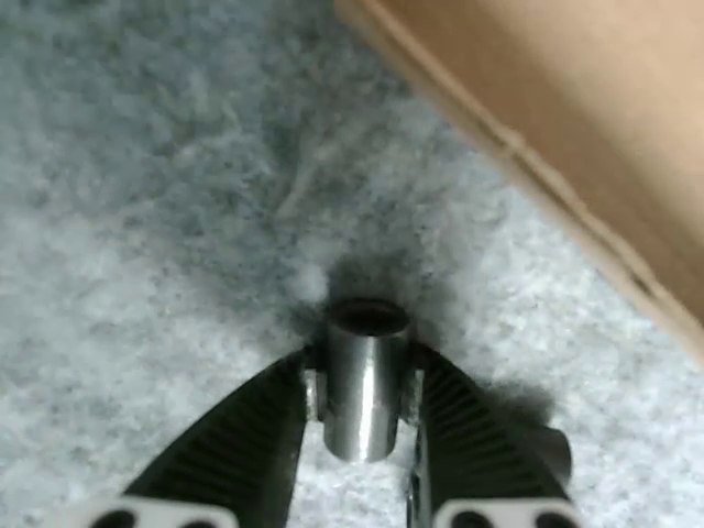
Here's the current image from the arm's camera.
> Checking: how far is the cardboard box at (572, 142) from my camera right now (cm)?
Its depth is about 9.9 cm.
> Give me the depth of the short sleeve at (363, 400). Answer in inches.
Around 4.1 in.
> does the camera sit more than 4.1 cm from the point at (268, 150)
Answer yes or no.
Yes.
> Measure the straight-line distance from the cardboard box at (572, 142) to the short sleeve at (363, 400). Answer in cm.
It comes to 6.7 cm.
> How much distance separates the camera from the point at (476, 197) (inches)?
It's roughly 3.9 in from the lens.
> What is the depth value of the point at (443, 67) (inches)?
Depth: 3.7 in.
